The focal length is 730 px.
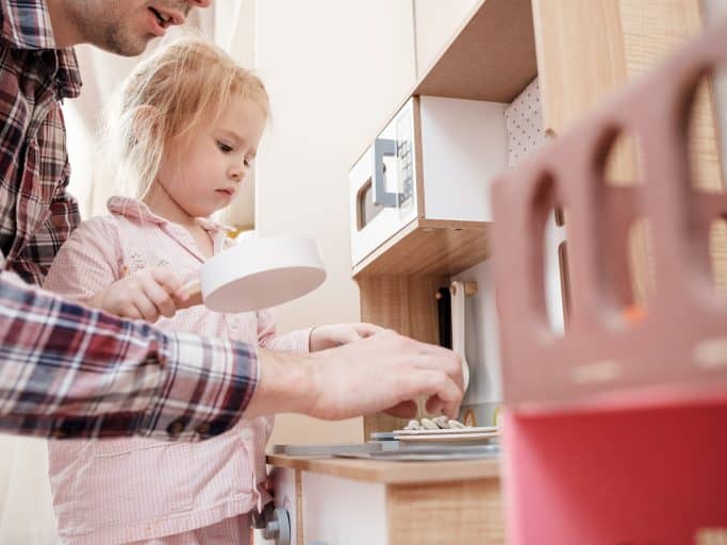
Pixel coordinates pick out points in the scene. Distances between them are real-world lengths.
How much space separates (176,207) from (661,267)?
3.78 feet

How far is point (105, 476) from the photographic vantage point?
1.05m

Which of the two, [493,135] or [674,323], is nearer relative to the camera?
[674,323]

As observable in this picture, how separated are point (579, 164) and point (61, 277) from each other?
3.20 feet

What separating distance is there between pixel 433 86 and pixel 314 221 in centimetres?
54

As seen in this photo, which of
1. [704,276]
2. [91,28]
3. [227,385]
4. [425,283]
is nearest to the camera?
[704,276]

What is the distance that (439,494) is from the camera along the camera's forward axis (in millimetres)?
650

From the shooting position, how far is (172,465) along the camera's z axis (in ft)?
3.51

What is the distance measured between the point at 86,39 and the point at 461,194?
26.2 inches

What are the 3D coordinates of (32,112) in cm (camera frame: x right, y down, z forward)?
(-46, -22, 103)

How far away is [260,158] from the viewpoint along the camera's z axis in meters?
1.78

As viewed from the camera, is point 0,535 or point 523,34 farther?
point 0,535

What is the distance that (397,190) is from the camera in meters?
1.39

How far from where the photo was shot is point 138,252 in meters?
1.22

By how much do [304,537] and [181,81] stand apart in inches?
32.8

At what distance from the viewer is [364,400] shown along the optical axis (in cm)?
68

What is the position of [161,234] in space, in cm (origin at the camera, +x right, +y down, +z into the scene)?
(-35, -7, 127)

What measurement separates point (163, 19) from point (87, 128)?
2.44 metres

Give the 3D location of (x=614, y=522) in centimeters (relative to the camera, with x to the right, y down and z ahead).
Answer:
(14, 14, 41)

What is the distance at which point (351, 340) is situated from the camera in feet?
3.92

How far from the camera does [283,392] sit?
67 cm

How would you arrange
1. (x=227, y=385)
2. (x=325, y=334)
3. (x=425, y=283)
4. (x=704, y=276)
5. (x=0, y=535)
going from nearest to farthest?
(x=704, y=276) < (x=227, y=385) < (x=325, y=334) < (x=425, y=283) < (x=0, y=535)

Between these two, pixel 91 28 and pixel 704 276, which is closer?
pixel 704 276
